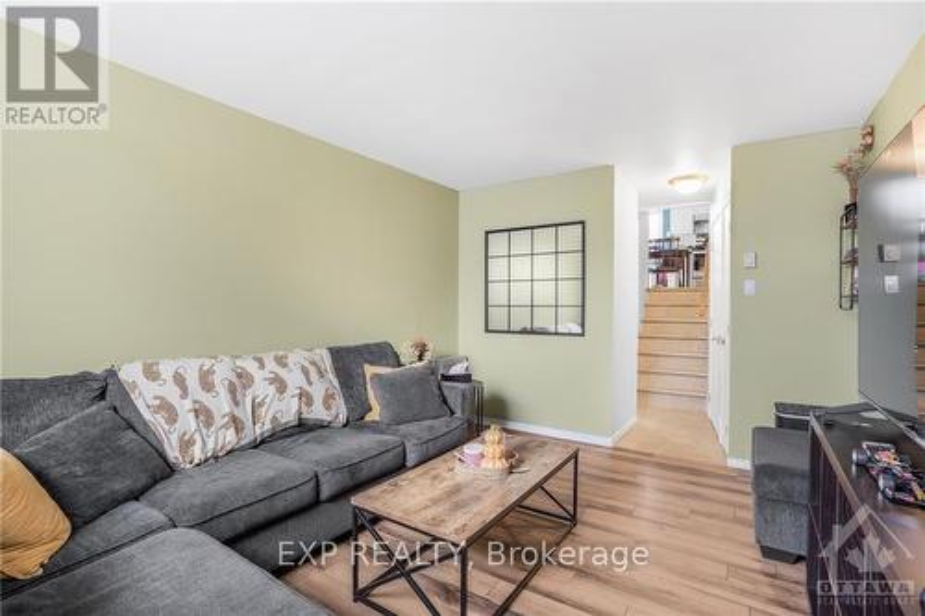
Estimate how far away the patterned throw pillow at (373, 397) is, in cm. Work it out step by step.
Endpoints: (381, 366), (374, 421)
True span ≈ 37.3 cm
Apparent span = sqrt((381 - 374)^2 + (421 - 366)^2) = 55 px
Focal length ≈ 430 px
Distance = focal length * true span / apparent span = 430 * 37.3 / 55 = 291.6 cm
